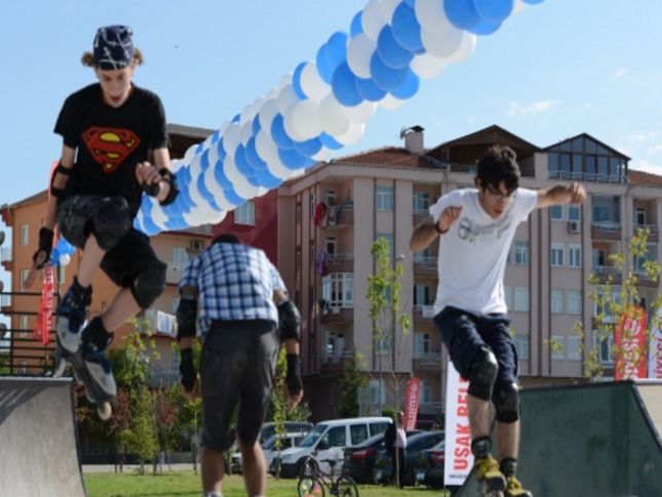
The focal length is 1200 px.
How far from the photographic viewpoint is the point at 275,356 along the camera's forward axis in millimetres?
7104

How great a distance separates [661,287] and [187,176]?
58.2 metres

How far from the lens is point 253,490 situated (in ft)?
23.4

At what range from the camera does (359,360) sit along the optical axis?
6004 cm

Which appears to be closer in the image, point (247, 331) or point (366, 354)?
point (247, 331)

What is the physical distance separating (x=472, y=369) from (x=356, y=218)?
5702 centimetres

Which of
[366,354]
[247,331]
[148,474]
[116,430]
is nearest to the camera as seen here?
[247,331]

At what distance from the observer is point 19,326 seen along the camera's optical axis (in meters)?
69.5

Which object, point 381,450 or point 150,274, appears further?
point 381,450

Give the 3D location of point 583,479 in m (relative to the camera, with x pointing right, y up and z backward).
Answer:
(2.35, -2.14, -11.17)

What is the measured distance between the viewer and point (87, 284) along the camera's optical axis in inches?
311

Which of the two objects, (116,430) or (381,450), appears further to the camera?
(116,430)

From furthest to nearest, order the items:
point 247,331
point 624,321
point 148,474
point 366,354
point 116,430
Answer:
point 366,354, point 116,430, point 148,474, point 624,321, point 247,331

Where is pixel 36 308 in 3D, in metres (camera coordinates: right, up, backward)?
(-15.49, -3.17, -62.70)

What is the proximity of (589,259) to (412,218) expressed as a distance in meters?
10.8

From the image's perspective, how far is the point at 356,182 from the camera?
6448 cm

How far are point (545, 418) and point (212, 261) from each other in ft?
19.8

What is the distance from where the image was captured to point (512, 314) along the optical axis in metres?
66.4

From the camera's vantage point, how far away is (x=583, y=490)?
1118 cm

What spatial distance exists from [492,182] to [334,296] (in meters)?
57.9

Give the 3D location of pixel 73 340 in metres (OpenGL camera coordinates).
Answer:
(-1.66, -0.59, -7.70)

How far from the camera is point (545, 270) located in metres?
67.6

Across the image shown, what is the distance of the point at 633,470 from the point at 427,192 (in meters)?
56.9
